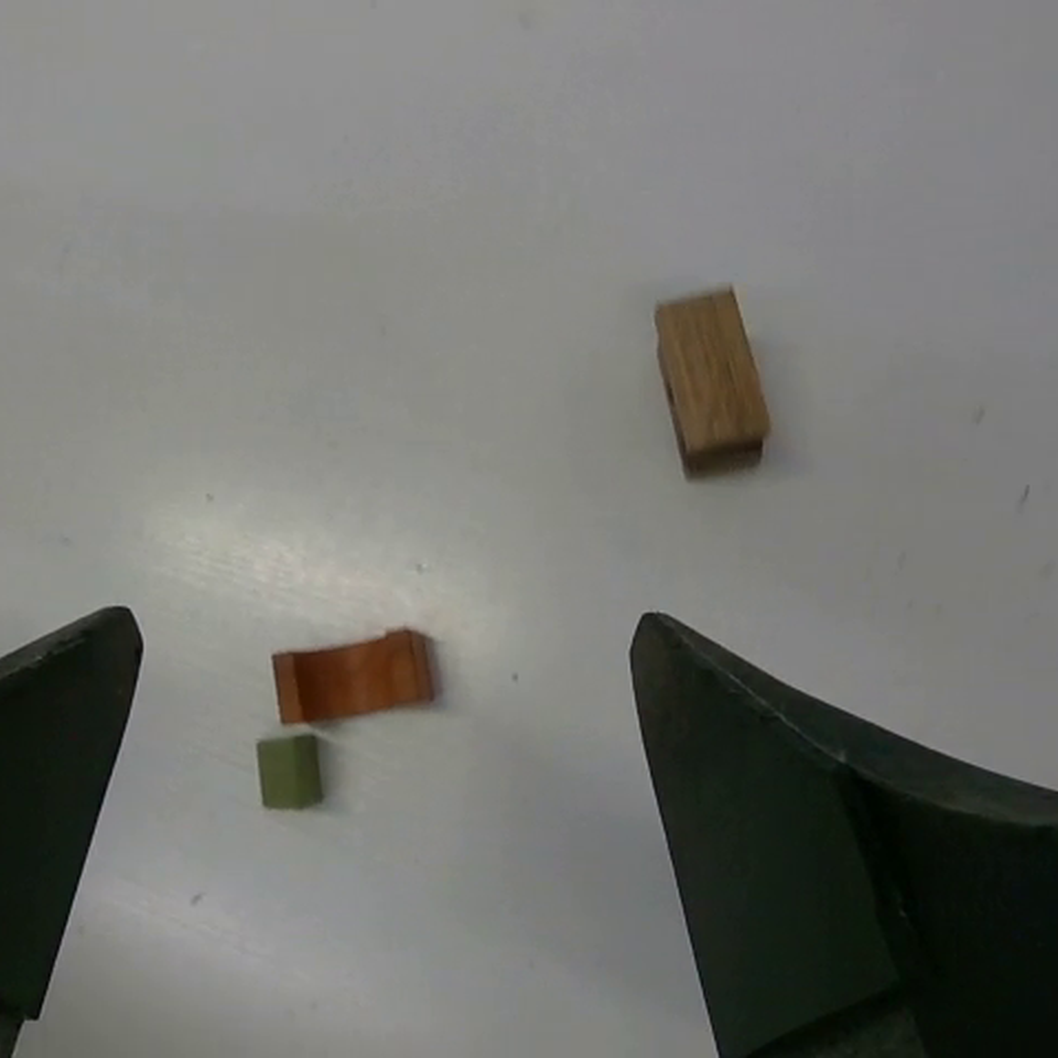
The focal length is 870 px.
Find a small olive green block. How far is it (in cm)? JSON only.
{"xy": [289, 761], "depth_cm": 36.2}
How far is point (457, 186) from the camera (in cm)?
41.5
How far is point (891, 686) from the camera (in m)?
0.335
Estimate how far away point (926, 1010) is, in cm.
6.7
